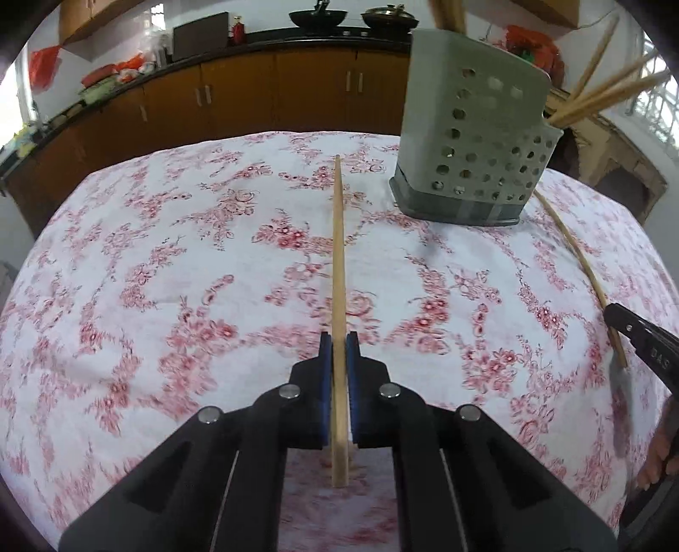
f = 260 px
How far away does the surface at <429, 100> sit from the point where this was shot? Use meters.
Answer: About 0.132 m
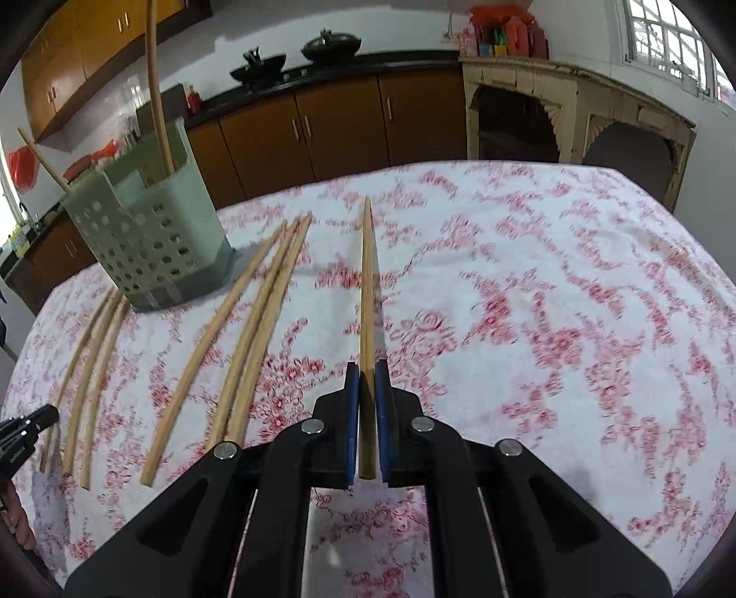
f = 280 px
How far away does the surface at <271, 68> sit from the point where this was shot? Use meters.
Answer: About 1.023 m
